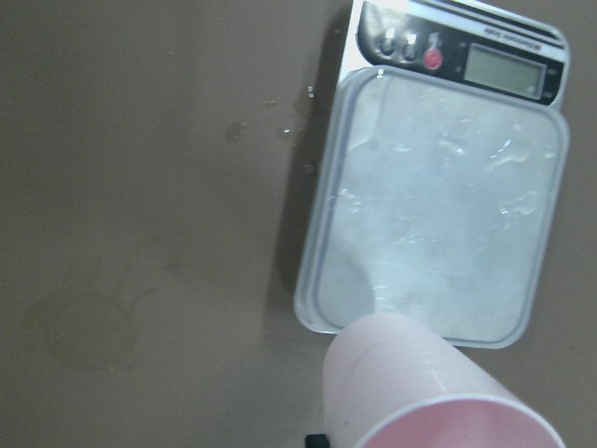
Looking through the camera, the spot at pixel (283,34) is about 25 centimeters away.
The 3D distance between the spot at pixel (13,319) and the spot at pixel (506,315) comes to 28 centimeters.
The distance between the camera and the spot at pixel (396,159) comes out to 24 centimeters.
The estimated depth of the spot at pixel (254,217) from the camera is 26 centimeters.
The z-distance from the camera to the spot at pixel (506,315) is 27 centimeters.
